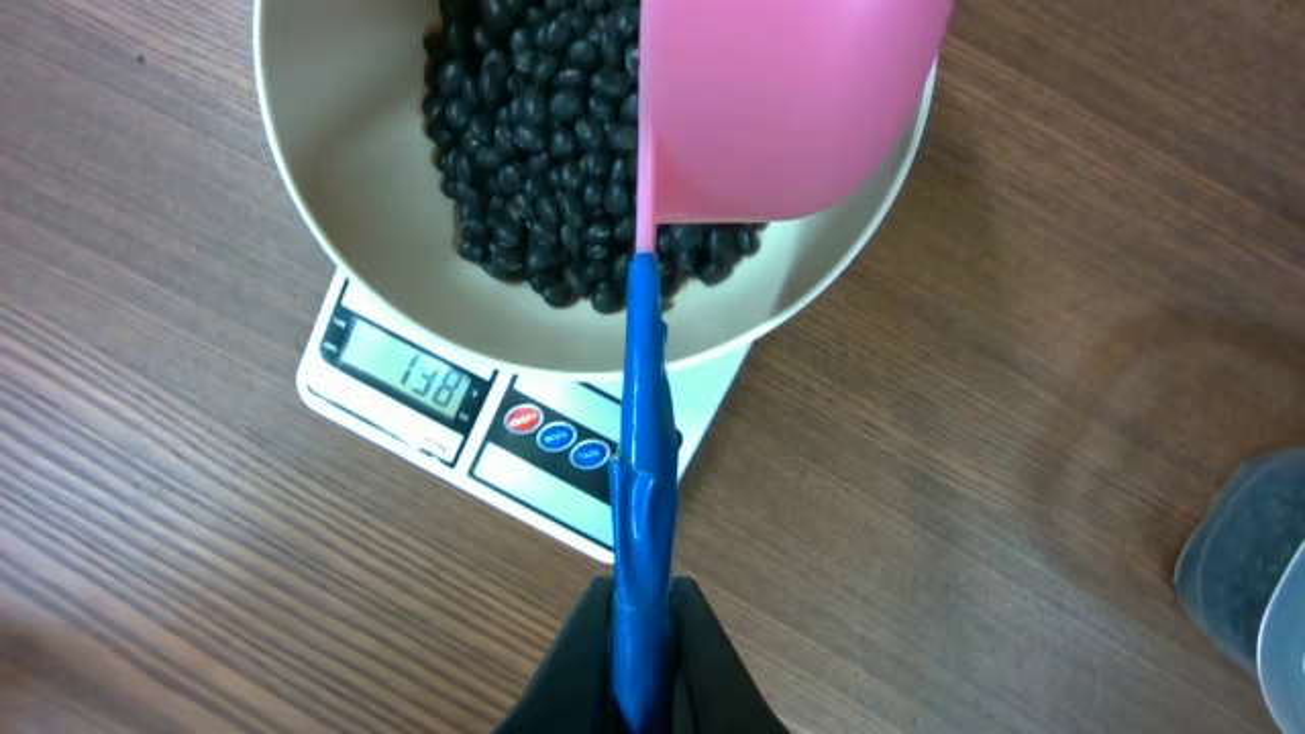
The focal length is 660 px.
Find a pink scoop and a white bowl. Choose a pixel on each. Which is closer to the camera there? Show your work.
Pink scoop: pixel (781, 80), depth ≈ 9.7 cm
White bowl: pixel (337, 47), depth ≈ 18.6 cm
Depths: 9.7 < 18.6
Answer: pink scoop
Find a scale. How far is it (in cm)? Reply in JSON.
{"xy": [510, 431], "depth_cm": 25.3}
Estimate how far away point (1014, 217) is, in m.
0.256
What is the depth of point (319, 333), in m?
0.257
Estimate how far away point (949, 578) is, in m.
0.267
